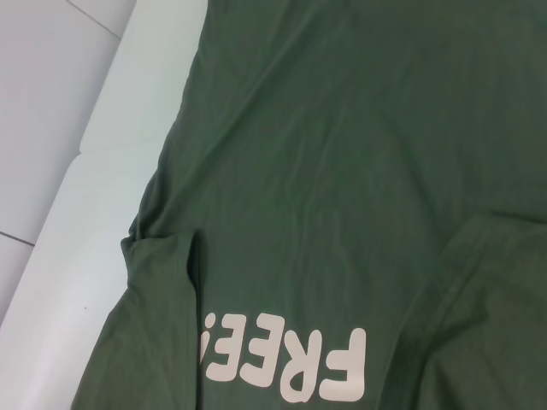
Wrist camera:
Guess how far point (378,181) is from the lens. Maybe 0.387 m.
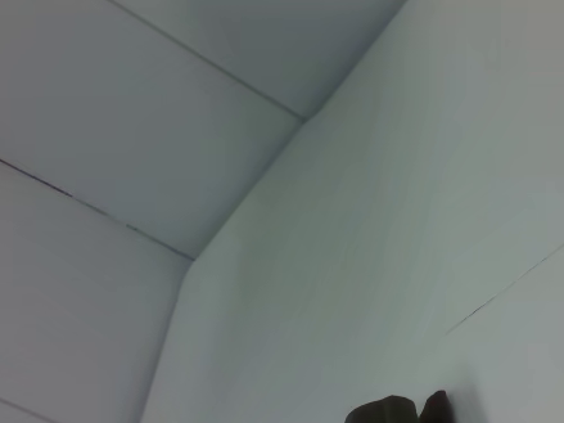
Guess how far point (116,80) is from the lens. Maybe 1.126 m.
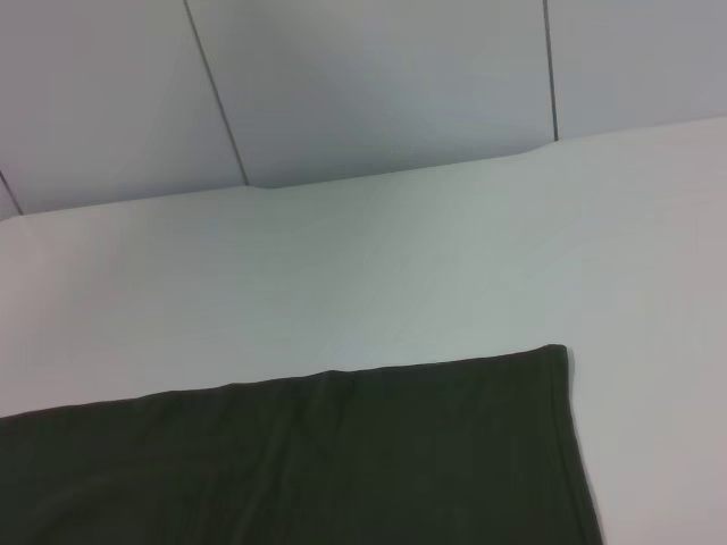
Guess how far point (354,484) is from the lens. Maybe 0.427 m.
